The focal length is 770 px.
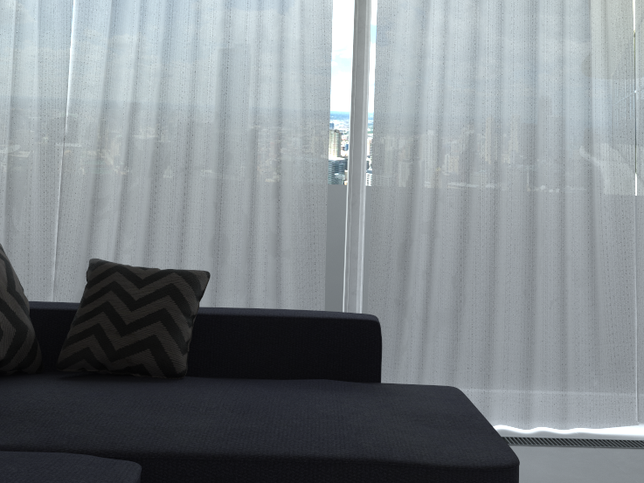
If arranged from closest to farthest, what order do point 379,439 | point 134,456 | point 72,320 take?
point 134,456 → point 379,439 → point 72,320

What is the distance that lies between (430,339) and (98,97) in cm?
173

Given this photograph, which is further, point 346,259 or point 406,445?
point 346,259

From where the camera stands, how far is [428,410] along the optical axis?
219 centimetres

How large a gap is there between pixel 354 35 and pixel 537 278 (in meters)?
1.30

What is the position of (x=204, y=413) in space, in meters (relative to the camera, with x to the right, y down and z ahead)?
(-0.29, 0.43, 2.02)

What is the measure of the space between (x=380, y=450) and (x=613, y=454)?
58.7 inches

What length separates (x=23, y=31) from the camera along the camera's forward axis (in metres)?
3.19

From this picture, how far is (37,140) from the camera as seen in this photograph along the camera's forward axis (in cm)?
324

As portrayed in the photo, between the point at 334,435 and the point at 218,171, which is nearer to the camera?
the point at 334,435

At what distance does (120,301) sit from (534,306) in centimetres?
166

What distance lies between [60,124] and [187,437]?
1.85 metres

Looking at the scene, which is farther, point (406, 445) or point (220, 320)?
point (220, 320)

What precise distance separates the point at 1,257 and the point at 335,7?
173cm

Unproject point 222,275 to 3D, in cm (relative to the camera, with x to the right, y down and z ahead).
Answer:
(-41, 14, 323)

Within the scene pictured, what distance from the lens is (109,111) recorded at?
10.5 feet

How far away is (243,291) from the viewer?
3.26 metres

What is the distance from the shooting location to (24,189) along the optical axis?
10.7 ft

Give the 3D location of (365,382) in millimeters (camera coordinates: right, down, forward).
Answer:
(143, 454, 2571)

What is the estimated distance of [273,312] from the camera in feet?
8.71

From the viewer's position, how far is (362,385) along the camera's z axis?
2438mm

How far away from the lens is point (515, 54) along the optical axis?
3226mm

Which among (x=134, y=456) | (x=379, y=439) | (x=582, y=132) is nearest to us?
(x=134, y=456)
